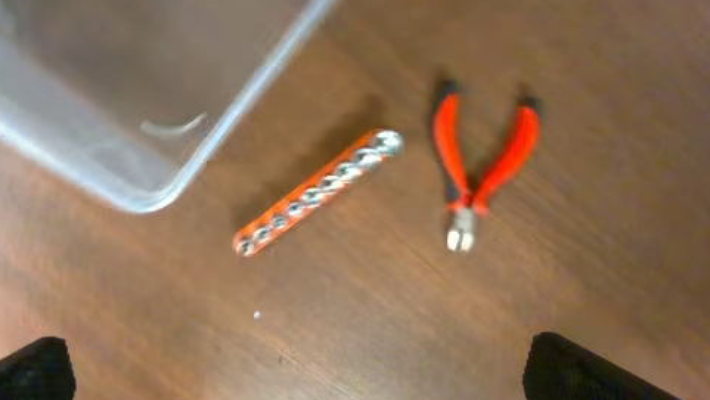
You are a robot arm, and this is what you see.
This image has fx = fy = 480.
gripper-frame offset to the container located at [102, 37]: Left 11.9 centimeters, up 2.9 centimeters, forward 22.6 centimeters
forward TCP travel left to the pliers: 20.9 centimeters
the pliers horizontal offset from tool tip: Right 10.9 centimeters
